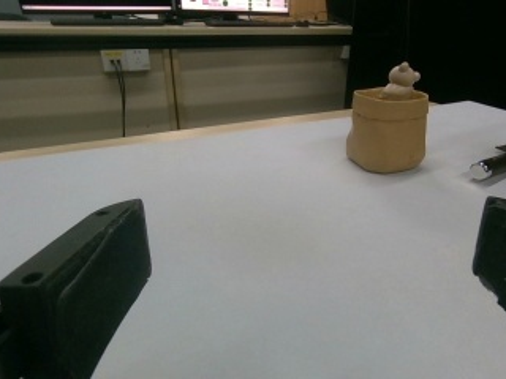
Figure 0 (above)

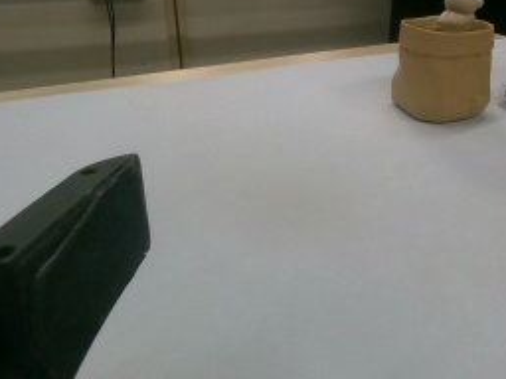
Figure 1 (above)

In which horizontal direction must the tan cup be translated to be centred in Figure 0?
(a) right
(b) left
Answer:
b
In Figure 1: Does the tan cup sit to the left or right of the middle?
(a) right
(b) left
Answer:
a
